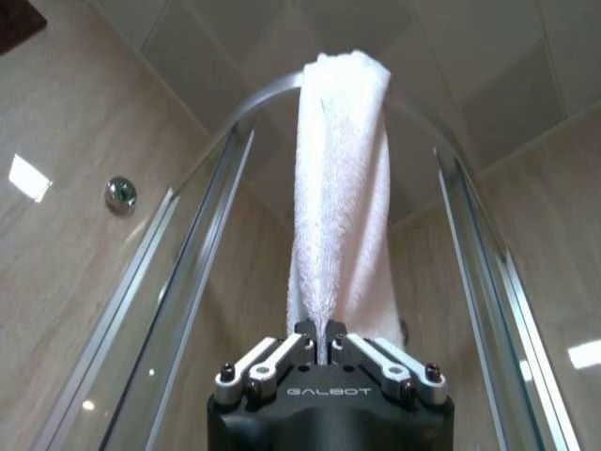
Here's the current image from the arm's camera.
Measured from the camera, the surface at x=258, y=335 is 121.7 cm away.
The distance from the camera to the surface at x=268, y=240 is 145.5 cm.
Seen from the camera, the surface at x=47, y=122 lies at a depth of 88.6 cm.
